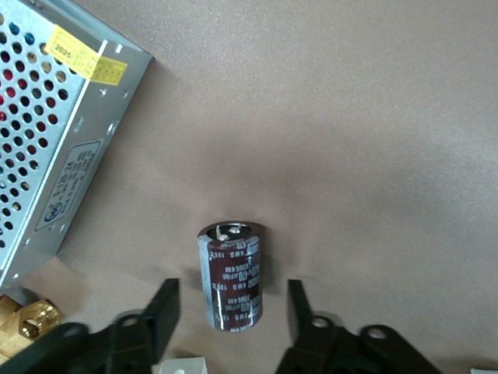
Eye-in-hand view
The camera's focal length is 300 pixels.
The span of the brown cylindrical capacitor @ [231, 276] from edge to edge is 1.1 in.
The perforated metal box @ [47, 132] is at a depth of 4.5 in.
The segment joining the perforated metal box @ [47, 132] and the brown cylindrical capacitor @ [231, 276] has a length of 3.7 in.
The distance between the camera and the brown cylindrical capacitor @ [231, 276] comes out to 5.3 in.
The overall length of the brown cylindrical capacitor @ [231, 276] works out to 2.1 in.
